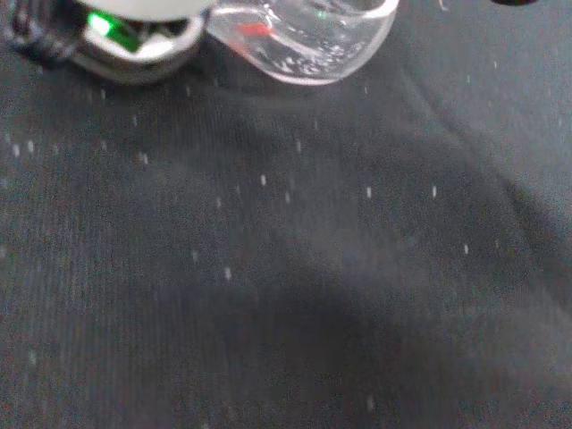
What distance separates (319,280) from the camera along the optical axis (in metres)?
0.201

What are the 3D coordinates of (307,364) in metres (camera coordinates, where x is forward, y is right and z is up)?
(0.182, 0.006, -0.050)

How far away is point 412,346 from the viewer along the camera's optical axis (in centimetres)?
19.8

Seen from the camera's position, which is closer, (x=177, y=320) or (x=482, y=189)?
(x=177, y=320)

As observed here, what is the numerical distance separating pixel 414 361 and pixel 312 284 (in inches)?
1.77

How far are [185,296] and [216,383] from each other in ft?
0.099

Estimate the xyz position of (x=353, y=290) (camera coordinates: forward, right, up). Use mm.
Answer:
(203, 24, -28)

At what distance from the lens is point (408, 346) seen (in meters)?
0.198

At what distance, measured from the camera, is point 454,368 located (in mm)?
199

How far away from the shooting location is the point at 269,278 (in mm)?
194

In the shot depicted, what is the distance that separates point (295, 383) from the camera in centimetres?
17.8

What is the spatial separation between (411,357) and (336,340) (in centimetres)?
2.9

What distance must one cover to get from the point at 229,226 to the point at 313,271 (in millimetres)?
35

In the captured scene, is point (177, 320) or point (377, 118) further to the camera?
point (377, 118)

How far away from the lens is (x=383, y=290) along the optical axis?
206mm

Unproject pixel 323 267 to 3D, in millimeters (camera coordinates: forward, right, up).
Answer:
(204, 13, -20)

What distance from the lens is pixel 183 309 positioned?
0.585 feet

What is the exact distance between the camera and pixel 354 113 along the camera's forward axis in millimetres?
241
